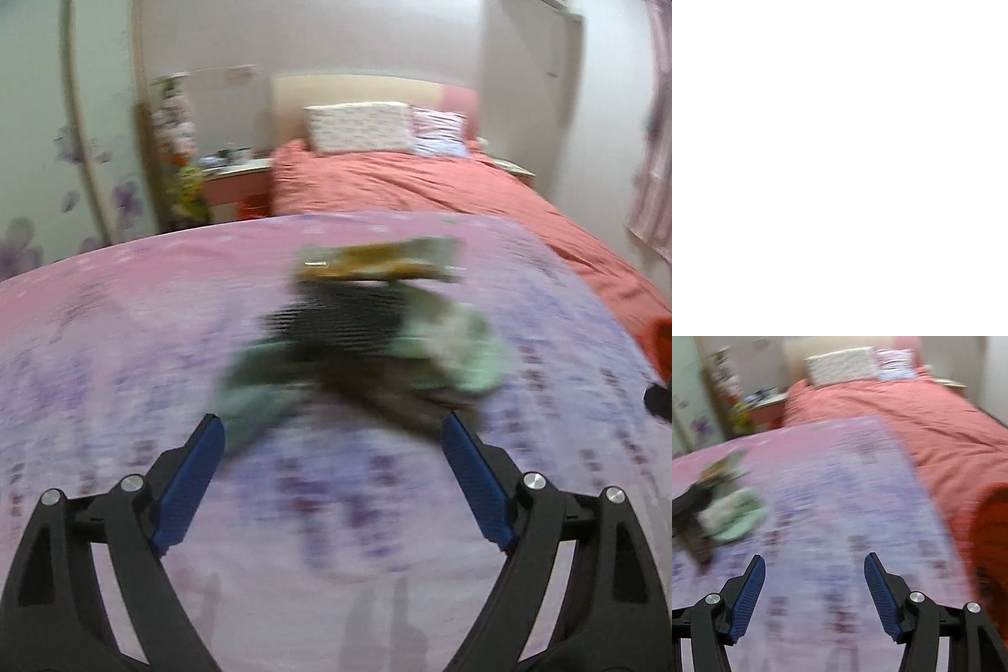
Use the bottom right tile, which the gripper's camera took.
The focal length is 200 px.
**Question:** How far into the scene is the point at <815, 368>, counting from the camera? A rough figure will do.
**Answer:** Roughly 66 inches

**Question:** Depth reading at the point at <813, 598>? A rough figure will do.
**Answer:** Roughly 7 inches

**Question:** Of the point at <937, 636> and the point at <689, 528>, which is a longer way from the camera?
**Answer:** The point at <689, 528>

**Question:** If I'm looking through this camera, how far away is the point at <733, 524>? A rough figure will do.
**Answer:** Roughly 9 inches

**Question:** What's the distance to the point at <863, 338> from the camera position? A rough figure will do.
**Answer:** Roughly 65 inches

